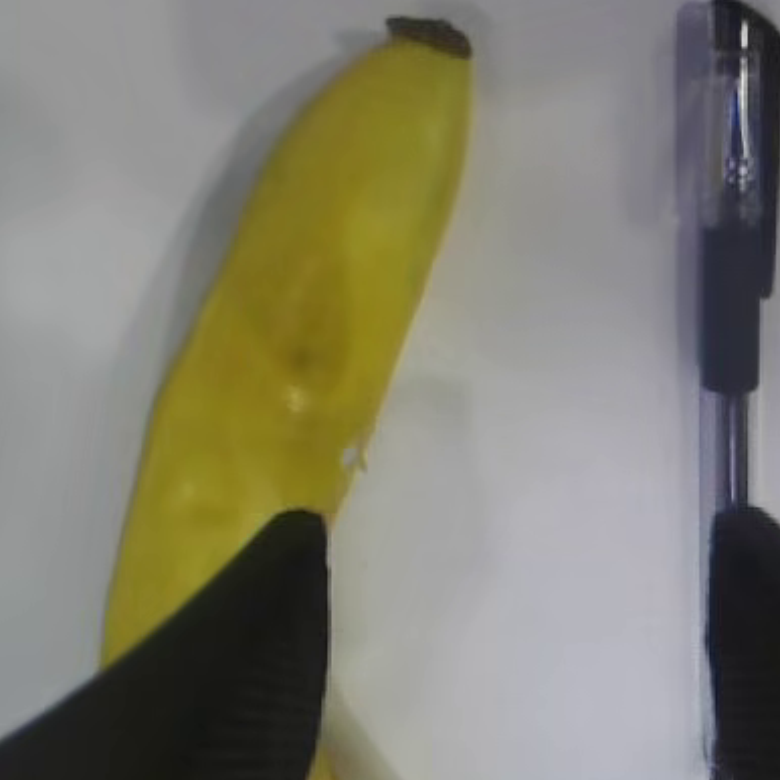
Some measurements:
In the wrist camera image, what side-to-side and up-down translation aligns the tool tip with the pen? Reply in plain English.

Shift 4cm right and 2cm up.

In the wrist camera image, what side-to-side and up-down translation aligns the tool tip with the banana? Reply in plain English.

Shift 3cm left and 2cm up.

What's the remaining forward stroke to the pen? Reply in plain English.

Still 6cm.

